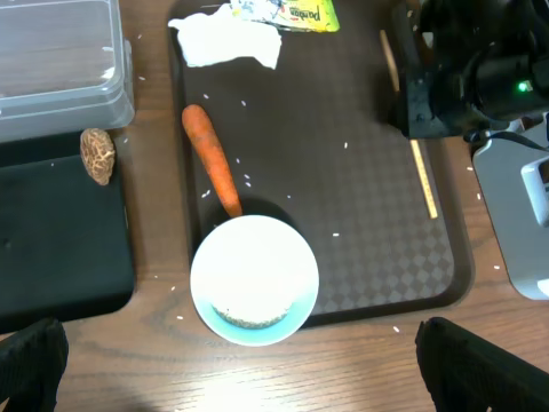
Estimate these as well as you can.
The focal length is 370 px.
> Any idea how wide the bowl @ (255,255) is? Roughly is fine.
around 5 in
